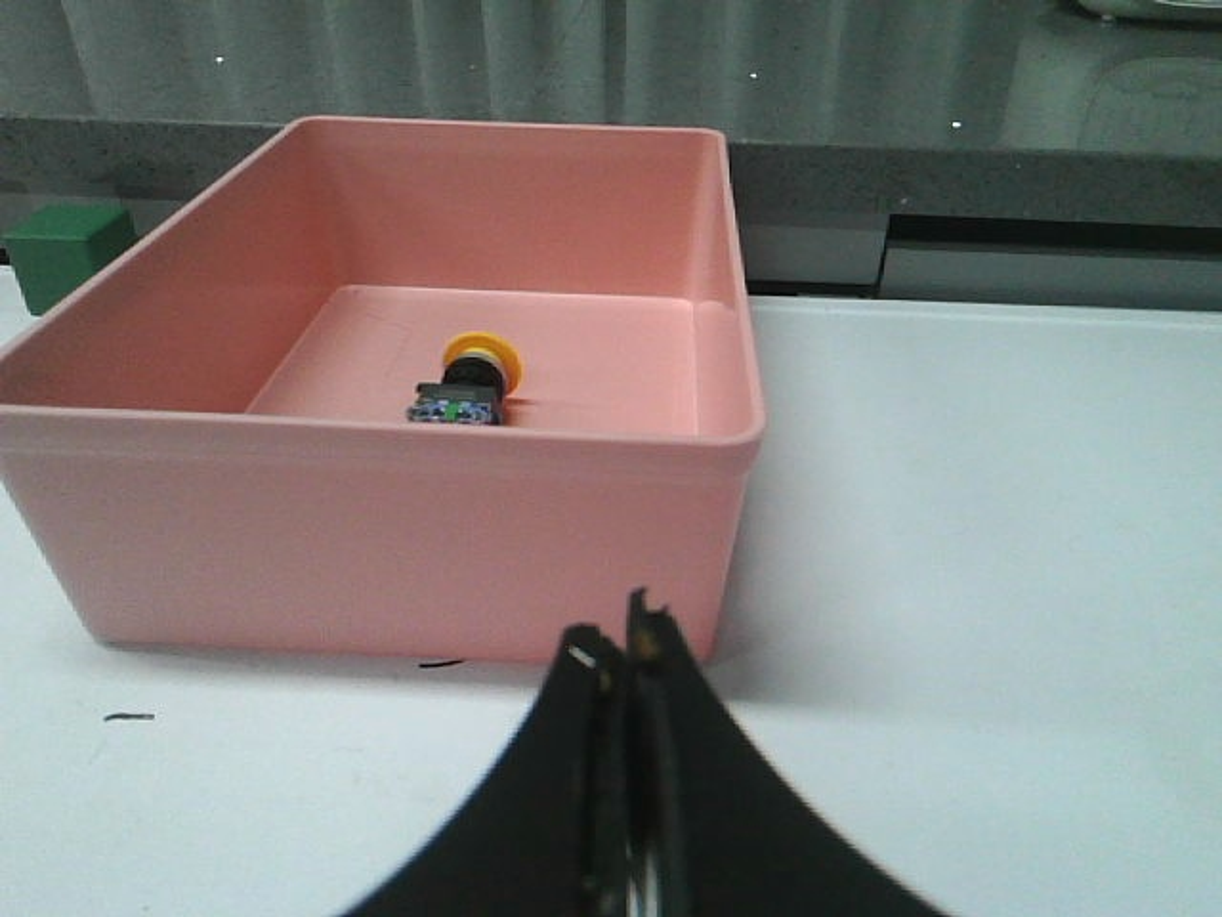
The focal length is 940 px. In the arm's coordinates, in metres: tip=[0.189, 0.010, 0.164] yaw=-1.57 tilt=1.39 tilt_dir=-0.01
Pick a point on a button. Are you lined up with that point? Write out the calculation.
Button: pixel (470, 381)
Where the gripper would land, going straight down: below the image
Error right in the image ~ -0.065 m
Error up in the image ~ 0.296 m
Image right, in the arm's axes = (cos(yaw), sin(yaw)) = (cos(-1.57), sin(-1.57)) = (0.001, -1.000)
Image up, in the arm's axes = (-sin(yaw), cos(yaw)) = (1.000, 0.001)
Move = error right * image right + error up * image up = -0.065 * (0.001, -1.000) + 0.296 * (1.000, 0.001) = (0.296, 0.065) m
Goal = tip + move = (0.189, 0.010) + (0.296, 0.065) = (0.485, 0.075) m
Distance to move = sqrt(0.296**2 + 0.065**2) = 0.303 m
Lined up (within 0.02 m)? 0.303 >= 0.02, so no
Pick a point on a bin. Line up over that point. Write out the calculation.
Bin: pixel (384, 535)
Where the gripper would land, going straight down: below the image
Error right in the image ~ -0.071 m
Error up in the image ~ 0.148 m
Image right, in the arm's axes = (cos(yaw), sin(yaw)) = (cos(-1.57), sin(-1.57)) = (0.001, -1.000)
Image up, in the arm's axes = (-sin(yaw), cos(yaw)) = (1.000, 0.001)
Move = error right * image right + error up * image up = -0.071 * (0.001, -1.000) + 0.148 * (1.000, 0.001) = (0.148, 0.071) m
Goal = tip + move = (0.189, 0.010) + (0.148, 0.071) = (0.337, 0.081) m
Distance to move = sqrt(0.148**2 + 0.071**2) = 0.164 m
Lined up before moving (within 0.02 m)? 0.164 >= 0.02, so no
